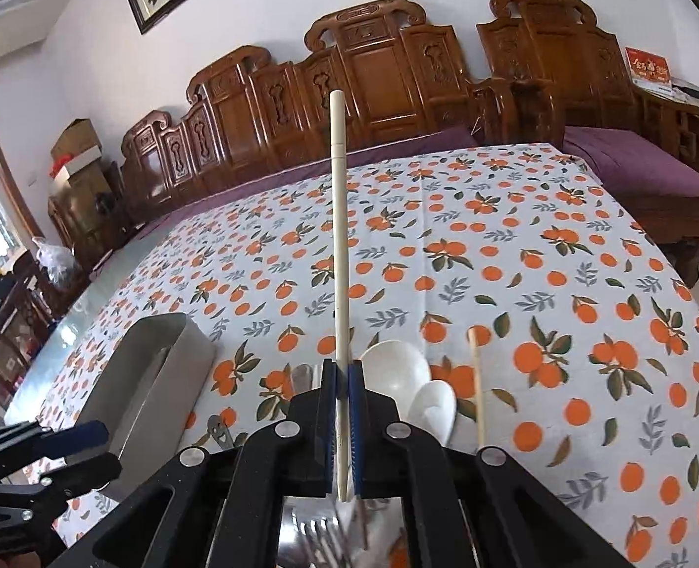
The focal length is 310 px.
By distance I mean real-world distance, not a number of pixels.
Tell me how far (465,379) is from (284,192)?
22.95 inches

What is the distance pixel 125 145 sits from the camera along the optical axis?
57.75 inches

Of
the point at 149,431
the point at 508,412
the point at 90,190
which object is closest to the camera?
the point at 508,412

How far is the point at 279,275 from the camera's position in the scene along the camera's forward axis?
0.389 meters

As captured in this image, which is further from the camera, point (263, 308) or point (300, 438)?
point (263, 308)

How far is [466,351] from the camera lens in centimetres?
22.2

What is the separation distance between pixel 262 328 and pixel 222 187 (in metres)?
1.393

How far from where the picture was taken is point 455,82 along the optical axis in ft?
3.176

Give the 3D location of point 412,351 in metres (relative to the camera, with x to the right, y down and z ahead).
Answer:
(0.044, 0.047, 0.208)

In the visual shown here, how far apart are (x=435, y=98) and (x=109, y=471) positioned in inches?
52.70

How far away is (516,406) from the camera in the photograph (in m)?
0.173

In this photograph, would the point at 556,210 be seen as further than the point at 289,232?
No

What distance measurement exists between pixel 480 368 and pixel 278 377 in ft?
0.560

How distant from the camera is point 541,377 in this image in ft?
0.595

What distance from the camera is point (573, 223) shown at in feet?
0.963

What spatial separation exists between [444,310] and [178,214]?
162.7 cm

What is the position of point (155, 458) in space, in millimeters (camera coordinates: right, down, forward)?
(-168, 150, 192)

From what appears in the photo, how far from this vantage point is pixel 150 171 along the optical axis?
5.032 feet

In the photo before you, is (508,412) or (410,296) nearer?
(508,412)

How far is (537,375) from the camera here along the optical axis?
0.603 feet

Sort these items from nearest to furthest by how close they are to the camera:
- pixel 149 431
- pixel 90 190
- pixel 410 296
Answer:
pixel 149 431, pixel 410 296, pixel 90 190

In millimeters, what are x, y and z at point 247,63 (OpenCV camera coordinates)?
(-473, -1055, 1113)

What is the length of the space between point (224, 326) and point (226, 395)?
0.106 m
